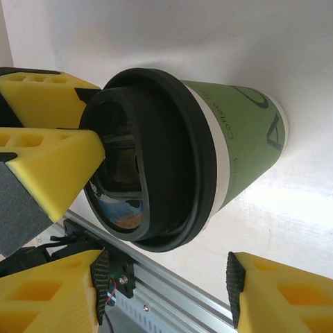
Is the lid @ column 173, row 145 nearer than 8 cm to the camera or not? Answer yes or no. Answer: No.
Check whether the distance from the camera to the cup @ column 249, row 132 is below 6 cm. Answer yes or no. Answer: No.
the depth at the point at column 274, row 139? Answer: Estimated at 16.7 cm.
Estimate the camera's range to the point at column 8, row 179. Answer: 9.8 cm.
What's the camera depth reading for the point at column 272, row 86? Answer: Maybe 19.0 cm.
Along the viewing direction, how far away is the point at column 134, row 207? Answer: I'd estimate 12.1 cm.
